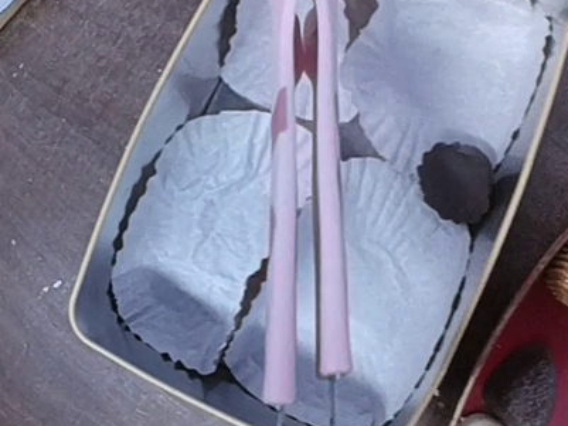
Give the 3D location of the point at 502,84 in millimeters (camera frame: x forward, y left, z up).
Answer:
(178, -88, 54)

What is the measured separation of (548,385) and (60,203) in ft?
0.71

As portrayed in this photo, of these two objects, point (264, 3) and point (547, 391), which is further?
point (264, 3)

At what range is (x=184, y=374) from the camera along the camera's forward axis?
0.535 ft

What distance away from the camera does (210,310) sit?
183mm

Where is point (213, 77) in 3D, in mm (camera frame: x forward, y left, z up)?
(187, 28, 55)

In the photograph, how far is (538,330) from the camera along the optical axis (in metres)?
0.17

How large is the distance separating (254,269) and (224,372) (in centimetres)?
4.1

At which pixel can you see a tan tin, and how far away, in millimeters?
(102,262), 158 millimeters

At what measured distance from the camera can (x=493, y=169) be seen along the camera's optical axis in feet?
0.56

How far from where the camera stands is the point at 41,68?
0.21m

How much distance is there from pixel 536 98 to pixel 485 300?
0.08 meters

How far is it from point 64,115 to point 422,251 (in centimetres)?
16.8

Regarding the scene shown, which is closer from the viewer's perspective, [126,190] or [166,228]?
[126,190]

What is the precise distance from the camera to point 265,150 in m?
0.18

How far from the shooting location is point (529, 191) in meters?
0.18

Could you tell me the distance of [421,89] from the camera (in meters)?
0.18
